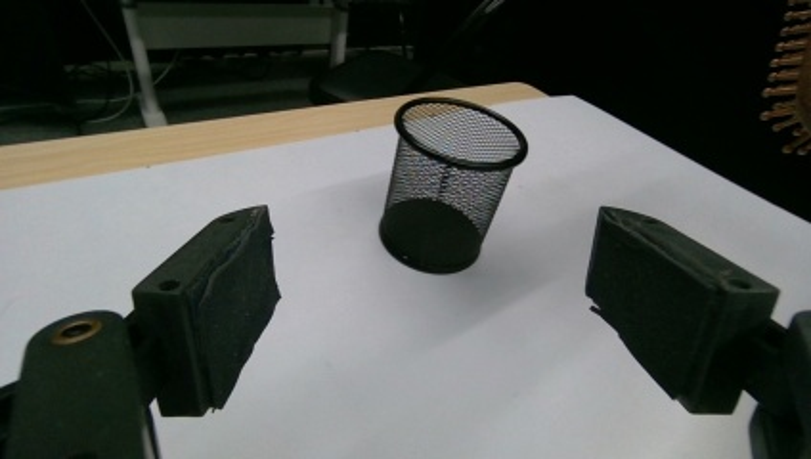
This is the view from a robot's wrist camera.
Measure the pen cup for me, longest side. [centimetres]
13 centimeters.
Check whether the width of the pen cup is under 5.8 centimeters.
Nope.
